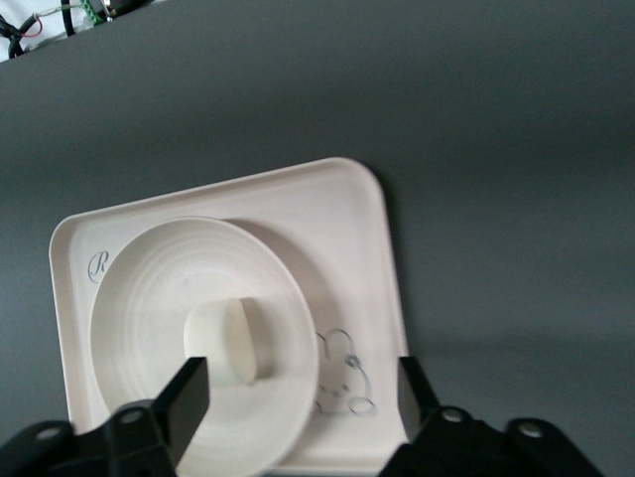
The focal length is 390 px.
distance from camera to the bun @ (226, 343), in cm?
roughly 26.5 cm

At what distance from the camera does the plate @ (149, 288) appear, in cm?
roughly 32.3 cm

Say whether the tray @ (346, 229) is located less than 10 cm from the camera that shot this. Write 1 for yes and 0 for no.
0

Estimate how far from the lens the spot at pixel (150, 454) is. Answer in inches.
roughly 3.5 in

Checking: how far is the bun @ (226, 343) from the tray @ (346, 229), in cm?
roughly 11.6 cm

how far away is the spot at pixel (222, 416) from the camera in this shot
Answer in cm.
roughly 31.0 cm

